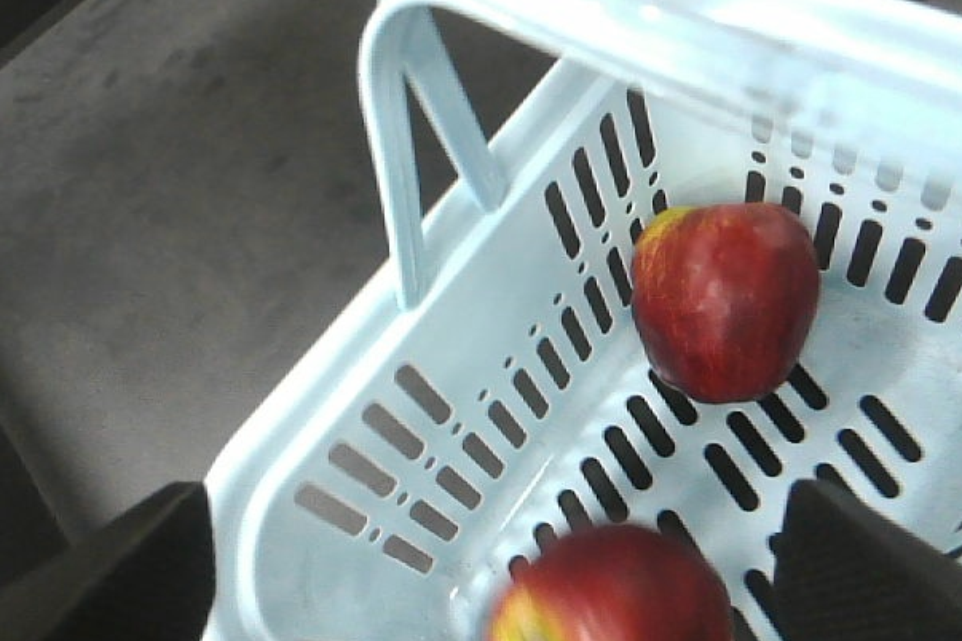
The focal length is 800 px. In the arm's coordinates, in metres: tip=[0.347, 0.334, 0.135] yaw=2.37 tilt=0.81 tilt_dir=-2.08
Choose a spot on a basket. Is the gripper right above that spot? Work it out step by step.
Basket: at (289, 463)
Spot straight below the gripper: (615, 618)
Error right in the image: about -0.095 m
Error up in the image: about 0.043 m
Image right, in the arm's axes = (cos(yaw), sin(yaw)) = (cos(2.37), sin(2.37)) = (-0.717, 0.697)
Image up, in the arm's axes = (-sin(yaw), cos(yaw)) = (-0.697, -0.717)
Move = error right * image right + error up * image up = -0.095 * (-0.717, 0.697) + 0.043 * (-0.697, -0.717) = (0.038, -0.097) m
Goal = tip + move = (0.347, 0.334) + (0.038, -0.097) = (0.385, 0.237) m
Distance to move = sqrt(0.038^2 + (-0.097)^2) = 0.104 m
Lined up (within 0.02 m)? 0.104 >= 0.02, so no
